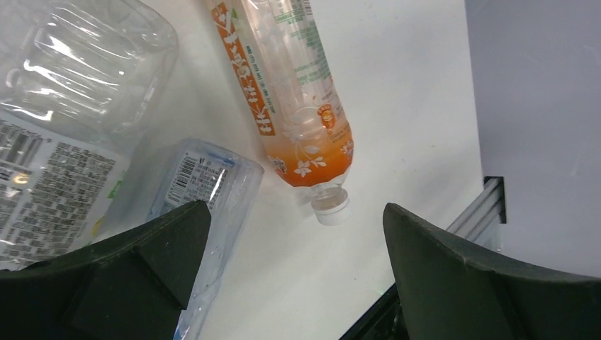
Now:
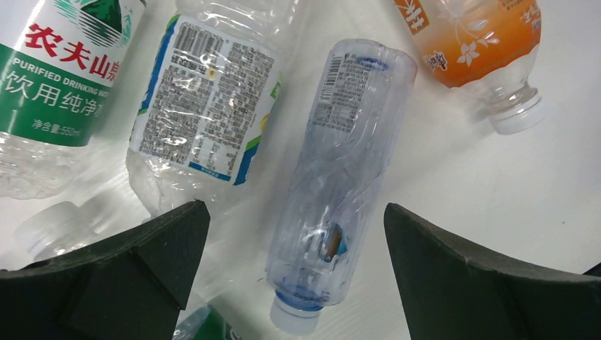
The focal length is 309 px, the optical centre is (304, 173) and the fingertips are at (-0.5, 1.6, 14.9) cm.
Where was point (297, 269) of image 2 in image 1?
out of view
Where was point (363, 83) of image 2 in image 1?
[215, 188]
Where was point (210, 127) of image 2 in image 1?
[13, 249]
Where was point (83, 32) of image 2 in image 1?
out of view
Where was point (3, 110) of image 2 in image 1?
out of view
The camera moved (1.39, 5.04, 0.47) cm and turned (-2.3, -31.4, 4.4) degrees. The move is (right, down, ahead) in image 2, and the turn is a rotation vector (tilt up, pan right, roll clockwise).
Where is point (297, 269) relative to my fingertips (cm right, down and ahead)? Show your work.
Match in image 1: out of view, so can't triangulate
Estimated depth ≈ 18.9 cm
Right of the camera = (x − centre x) × depth / focal length = (297 − 304) × 18.9 / 309 = -0.4 cm
Down from the camera = (y − centre y) × depth / focal length = (269 − 173) × 18.9 / 309 = 5.9 cm
Offset = (right, down, depth) − fingertips = (-0.4, 5.9, 18.9) − (-0.5, 1.6, 14.9) = (0.1, 4.3, 4.0) cm
Is that point where the fingertips would close? no
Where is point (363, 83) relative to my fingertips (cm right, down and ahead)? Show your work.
Match in image 1: (215, 188)
Lens distortion: small
Corrected for the turn = (215, 188) rotated by (2.3, 31.4, -4.4) degrees = (390, 175)
Parallax in y = 175 − 83 = 92 px
Pixels from centre = 175 − 173 = 2 px
Depth = (focal length × move down − pixels from centre × move ahead) / parallax = (309 × 5.04 − 2 × 0.47) / 92 = (1557.36 − 0.94) / 92 = 1556.42 / 92 = 16.9 cm
Right of the camera = (x − centre x) × depth / focal length = (363 − 304) × 16.9 / 309 = 3.2 cm
Down from the camera = (y − centre y) × depth / focal length = (83 − 173) × 16.9 / 309 = -4.9 cm
Offset = (right, down, depth) − fingertips = (3.2, -4.9, 16.9) − (-0.5, 1.6, 14.9) = (3.7, -6.5, 2.0) cm
Is that point where the fingertips would close? no
